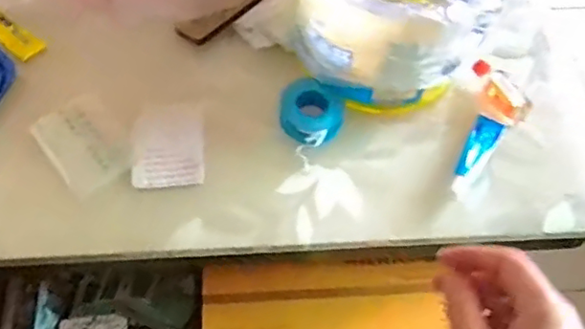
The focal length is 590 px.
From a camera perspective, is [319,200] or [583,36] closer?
[319,200]

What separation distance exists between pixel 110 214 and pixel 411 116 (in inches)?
10.09

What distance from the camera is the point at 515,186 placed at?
0.47 m

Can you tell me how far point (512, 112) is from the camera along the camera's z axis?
48.8cm

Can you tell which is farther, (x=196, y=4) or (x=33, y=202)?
(x=196, y=4)

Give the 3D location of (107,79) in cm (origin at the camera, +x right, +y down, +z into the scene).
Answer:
(-15.8, -7.2, 50.4)

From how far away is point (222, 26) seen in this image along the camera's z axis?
528 mm

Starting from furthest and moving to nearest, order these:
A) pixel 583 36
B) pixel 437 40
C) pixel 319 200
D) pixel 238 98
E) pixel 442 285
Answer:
pixel 583 36, pixel 238 98, pixel 319 200, pixel 437 40, pixel 442 285

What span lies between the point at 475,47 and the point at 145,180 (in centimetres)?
31.6

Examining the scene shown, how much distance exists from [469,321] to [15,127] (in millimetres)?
368

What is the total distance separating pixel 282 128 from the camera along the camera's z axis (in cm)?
48.6

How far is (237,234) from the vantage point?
441 millimetres

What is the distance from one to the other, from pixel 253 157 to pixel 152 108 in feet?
0.32

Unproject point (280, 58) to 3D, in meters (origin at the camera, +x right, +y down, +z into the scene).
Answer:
(-0.011, -0.093, 0.522)

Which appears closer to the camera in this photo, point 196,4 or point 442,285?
point 442,285

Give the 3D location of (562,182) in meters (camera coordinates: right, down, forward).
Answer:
(0.215, 0.014, 0.476)

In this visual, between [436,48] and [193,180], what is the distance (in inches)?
8.15

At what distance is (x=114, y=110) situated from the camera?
1.612 feet

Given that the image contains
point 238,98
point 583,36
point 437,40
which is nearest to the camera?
point 437,40

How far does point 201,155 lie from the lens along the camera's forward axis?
0.47 meters

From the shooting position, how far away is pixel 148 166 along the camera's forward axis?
0.46 m

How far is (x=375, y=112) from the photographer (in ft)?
1.65

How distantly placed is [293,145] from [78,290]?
31.1 centimetres
